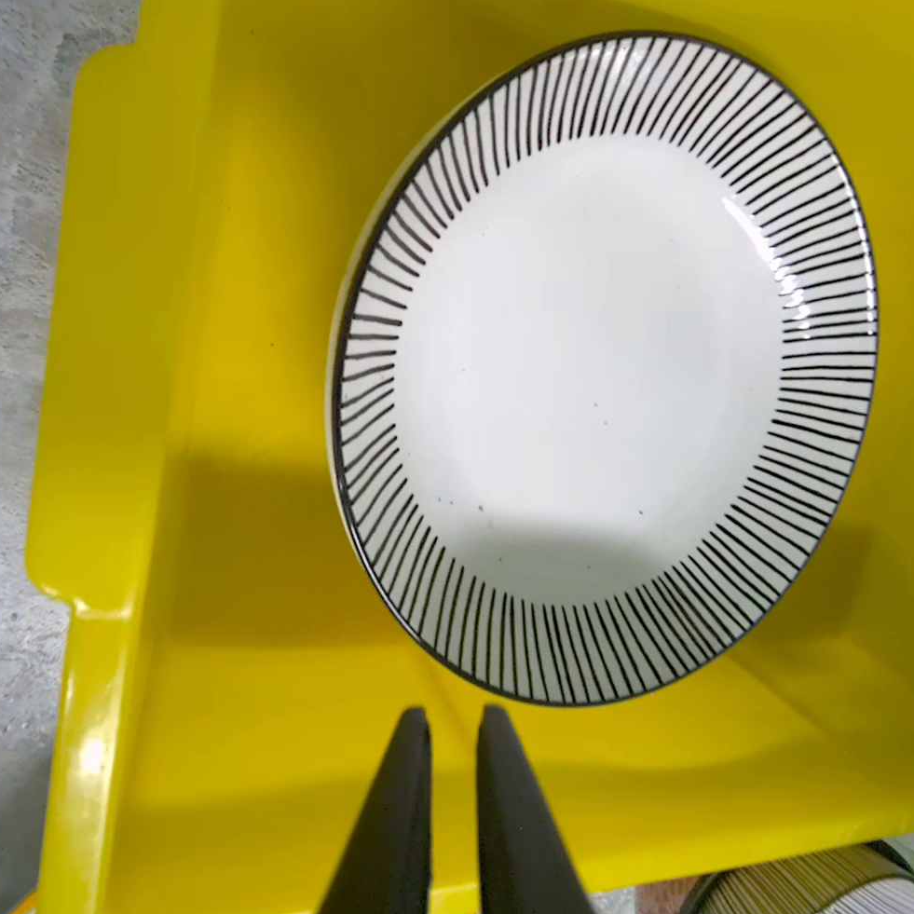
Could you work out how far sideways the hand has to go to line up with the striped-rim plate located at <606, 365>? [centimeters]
5.9 cm right
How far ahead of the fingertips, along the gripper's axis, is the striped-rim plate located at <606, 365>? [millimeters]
145 mm
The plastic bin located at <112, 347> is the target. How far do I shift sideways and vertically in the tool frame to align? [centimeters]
5.6 cm left; 4.5 cm up
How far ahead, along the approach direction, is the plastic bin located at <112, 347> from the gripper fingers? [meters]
0.036 m
